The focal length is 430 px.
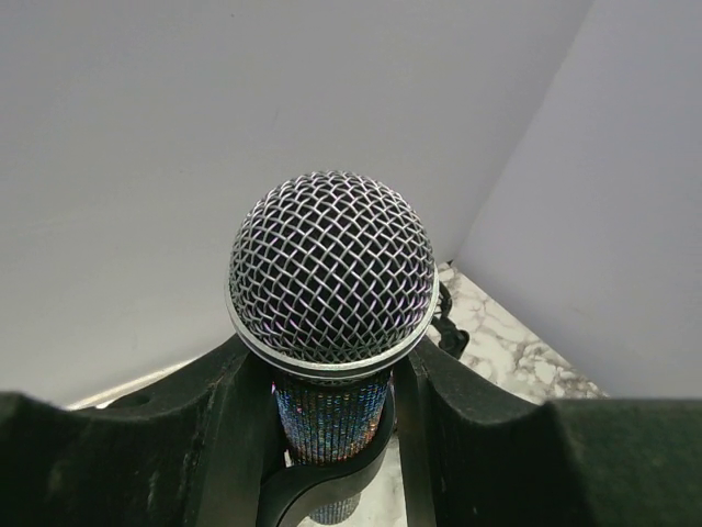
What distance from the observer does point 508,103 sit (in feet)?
2.255

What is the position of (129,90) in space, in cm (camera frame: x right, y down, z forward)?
(-16.7, -13.2, 31.6)

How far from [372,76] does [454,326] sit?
282 millimetres

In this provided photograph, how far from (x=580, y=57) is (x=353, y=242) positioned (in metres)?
0.778

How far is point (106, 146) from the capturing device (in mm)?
331

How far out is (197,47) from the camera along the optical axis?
328mm

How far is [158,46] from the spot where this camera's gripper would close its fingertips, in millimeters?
278

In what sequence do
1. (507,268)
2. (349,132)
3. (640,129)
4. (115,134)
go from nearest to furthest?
(115,134)
(349,132)
(640,129)
(507,268)

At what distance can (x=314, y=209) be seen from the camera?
0.099 m

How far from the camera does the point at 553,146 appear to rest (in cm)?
75.4

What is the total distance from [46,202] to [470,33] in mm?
486

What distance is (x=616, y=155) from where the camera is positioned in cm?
68.7

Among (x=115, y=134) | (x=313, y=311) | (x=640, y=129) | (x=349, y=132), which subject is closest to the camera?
(x=313, y=311)

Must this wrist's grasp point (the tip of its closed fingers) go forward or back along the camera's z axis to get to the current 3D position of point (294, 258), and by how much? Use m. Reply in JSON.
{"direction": "back", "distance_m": 0.055}

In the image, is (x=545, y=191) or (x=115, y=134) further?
(x=545, y=191)

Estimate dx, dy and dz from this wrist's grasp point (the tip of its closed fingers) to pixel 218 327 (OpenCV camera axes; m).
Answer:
(-0.172, 0.059, 0.417)

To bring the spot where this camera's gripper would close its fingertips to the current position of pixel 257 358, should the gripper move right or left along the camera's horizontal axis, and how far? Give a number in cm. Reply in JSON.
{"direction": "left", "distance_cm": 1.8}

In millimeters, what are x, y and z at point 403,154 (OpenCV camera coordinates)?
(67, -157, 588)

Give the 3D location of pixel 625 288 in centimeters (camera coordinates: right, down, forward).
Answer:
(46.1, 3.3, 72.1)

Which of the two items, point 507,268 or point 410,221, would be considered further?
point 507,268

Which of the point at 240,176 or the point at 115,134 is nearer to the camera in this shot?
the point at 115,134

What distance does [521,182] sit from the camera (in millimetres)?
812

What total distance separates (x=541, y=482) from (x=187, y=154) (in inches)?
15.85

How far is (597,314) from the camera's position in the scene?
0.763m

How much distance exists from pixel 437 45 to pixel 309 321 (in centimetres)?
49.8

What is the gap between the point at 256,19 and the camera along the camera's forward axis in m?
0.344

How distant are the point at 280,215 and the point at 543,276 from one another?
0.815m
